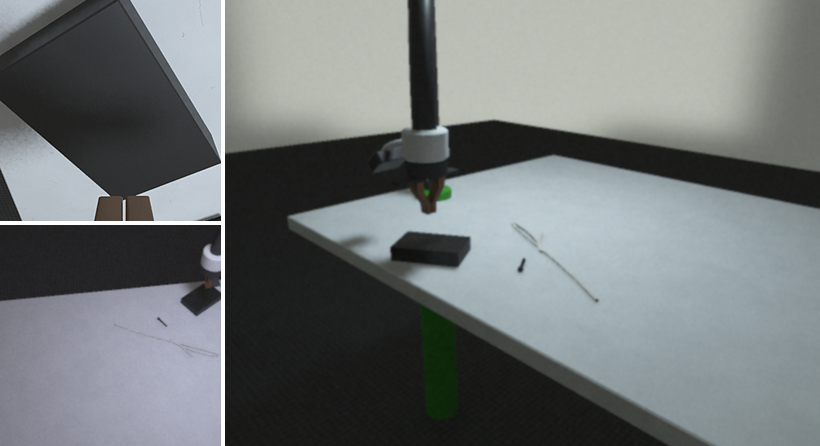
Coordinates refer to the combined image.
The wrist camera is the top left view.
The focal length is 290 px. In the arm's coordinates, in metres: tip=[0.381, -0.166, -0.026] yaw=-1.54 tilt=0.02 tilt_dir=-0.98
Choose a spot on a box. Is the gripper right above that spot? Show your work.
Box: pixel (105, 97)
Spot straight below the gripper: (122, 119)
Error right in the image ≈ -0.009 m
Error up in the image ≈ 0.015 m
Image right, in the arm's axes = (cos(yaw), sin(yaw)) = (cos(-1.54), sin(-1.54)) = (0.031, -1.000)
Image up, in the arm's axes = (-sin(yaw), cos(yaw)) = (1.000, 0.031)
Move = error right × image right + error up × image up = -0.009 × (0.031, -1.000) + 0.015 × (1.000, 0.031) = (0.015, 0.009) m
Goal = tip + move = (0.381, -0.166) + (0.015, 0.009) = (0.396, -0.157) m
Length of the move = √(0.015² + 0.009²) = 0.017 m
Lined up (within 0.02 m)? 0.017 < 0.02, so yes
